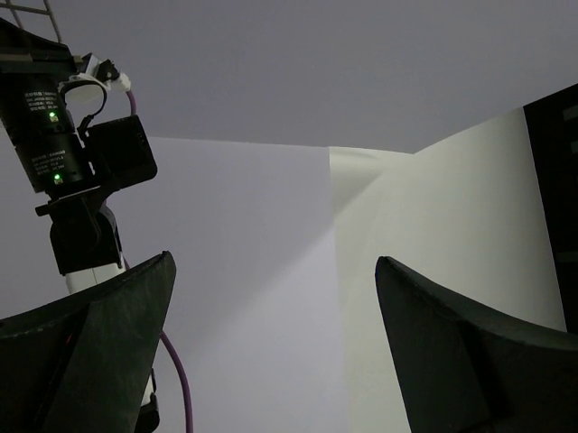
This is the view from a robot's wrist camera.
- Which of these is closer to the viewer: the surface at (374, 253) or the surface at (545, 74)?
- The surface at (545, 74).
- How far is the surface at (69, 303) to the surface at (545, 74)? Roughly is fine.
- 89 centimetres.
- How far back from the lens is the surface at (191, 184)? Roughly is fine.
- 89 centimetres.
